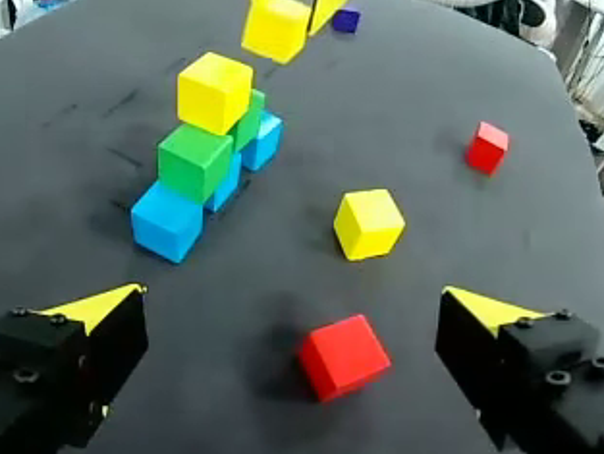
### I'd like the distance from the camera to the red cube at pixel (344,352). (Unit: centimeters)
18.4 cm

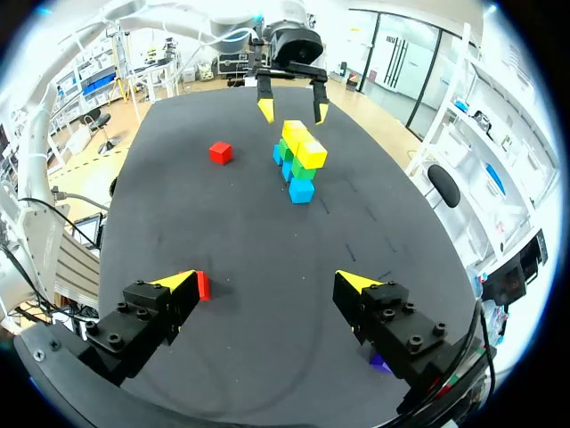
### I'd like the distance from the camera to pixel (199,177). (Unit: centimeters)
31.6 cm

